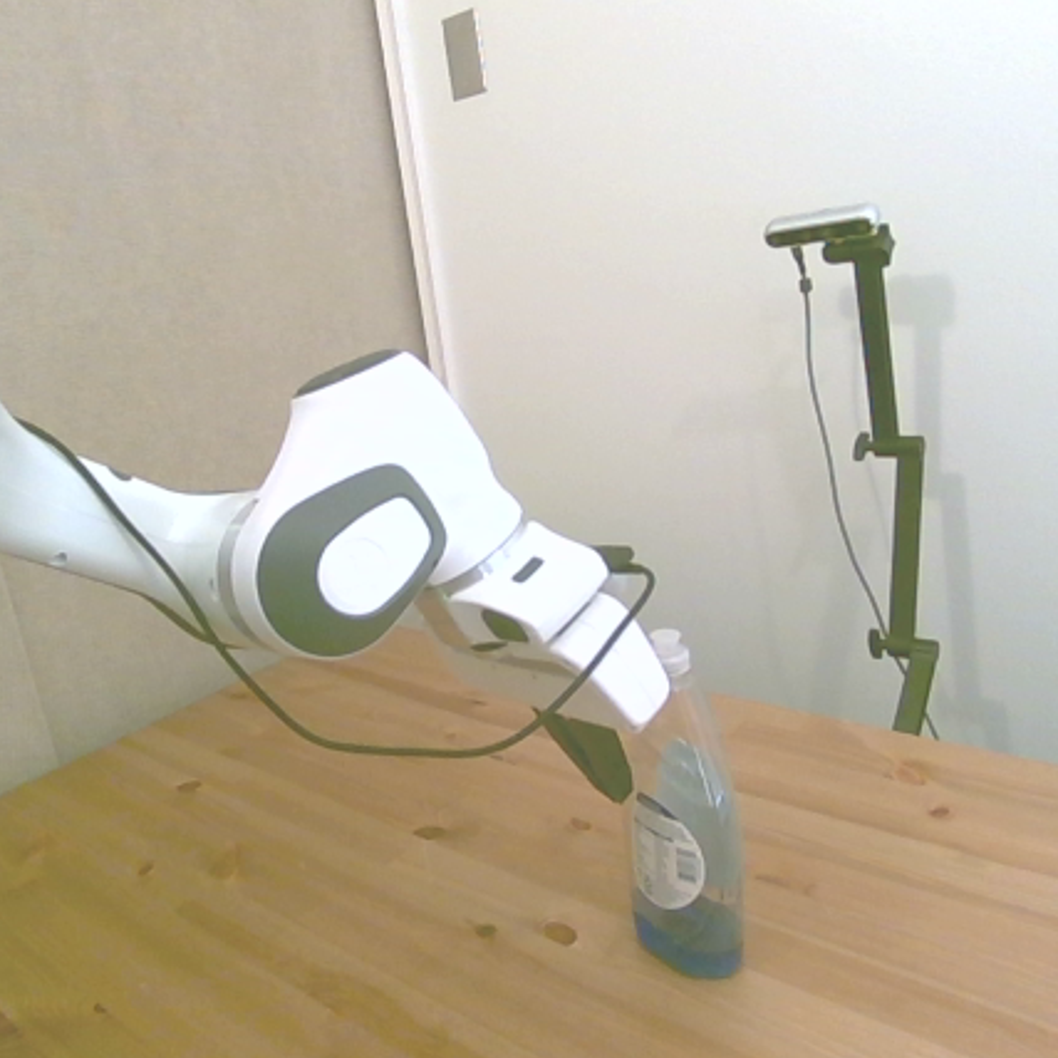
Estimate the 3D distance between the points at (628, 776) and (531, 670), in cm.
12.4
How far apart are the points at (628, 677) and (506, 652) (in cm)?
10.1
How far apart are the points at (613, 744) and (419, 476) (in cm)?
24.5
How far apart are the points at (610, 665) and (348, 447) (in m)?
0.187
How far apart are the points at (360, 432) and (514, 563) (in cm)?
12.0
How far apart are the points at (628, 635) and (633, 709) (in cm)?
4.1
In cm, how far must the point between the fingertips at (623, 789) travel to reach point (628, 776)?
1.5
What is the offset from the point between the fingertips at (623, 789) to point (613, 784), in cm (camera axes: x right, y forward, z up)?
-0.9, -2.0, 0.9
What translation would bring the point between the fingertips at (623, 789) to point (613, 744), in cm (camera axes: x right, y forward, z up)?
-1.0, -2.6, 3.7
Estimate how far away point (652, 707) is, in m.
0.556
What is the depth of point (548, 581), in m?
0.548
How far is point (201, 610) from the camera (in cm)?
54.7
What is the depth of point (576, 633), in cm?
54.3
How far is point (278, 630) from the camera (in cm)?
48.6
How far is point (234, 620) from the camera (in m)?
0.519
